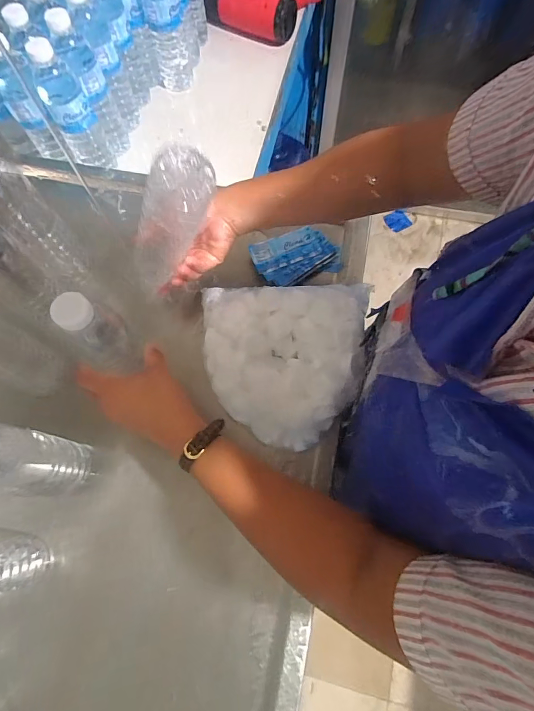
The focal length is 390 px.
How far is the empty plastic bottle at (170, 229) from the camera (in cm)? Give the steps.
Opposite edges: (195, 148), (145, 290)
True size: about 17.0 cm
Apparent size = sqrt((195 - 145)^2 + (290 - 148)^2) = 151 px
Depth = focal length * true size / apparent size = 390 * 17.0 / 151 = 43.9 cm
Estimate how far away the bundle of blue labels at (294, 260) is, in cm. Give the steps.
Opposite edges: (256, 272), (336, 245)
True size: about 12.3 cm
Apparent size = sqrt((336 - 256)^2 + (272 - 245)^2) = 84 px
Depth = focal length * true size / apparent size = 390 * 12.3 / 84 = 57.1 cm
